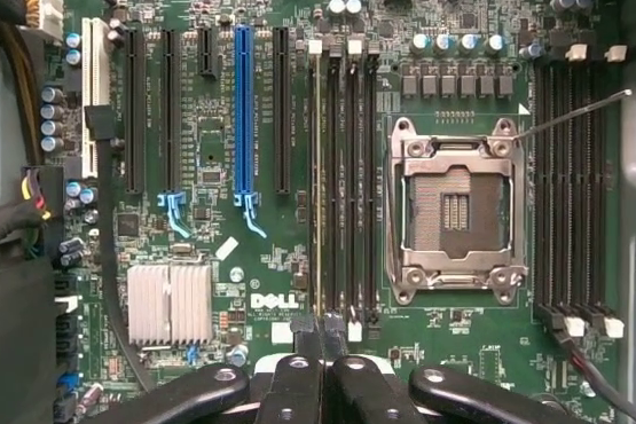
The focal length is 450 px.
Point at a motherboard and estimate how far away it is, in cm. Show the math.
Location: (217, 65)
Edge pixels: (67, 173), (617, 173)
Apparent size = 617 - 67 = 550 px
Physical size ≈ 30.6 cm
Distance from the camera = focal length * physical size / apparent size = 450 * 30.6 / 550 = 25.0 cm
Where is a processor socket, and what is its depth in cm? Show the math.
Location: (454, 191)
Edge pixels: (455, 136), (455, 289)
Apparent size = 289 - 136 = 153 px
Physical size ≈ 8.3 cm
Distance from the camera = focal length * physical size / apparent size = 450 * 8.3 / 153 = 24.4 cm
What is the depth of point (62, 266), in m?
0.253
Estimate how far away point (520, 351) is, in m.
0.250
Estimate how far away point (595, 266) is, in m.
0.244
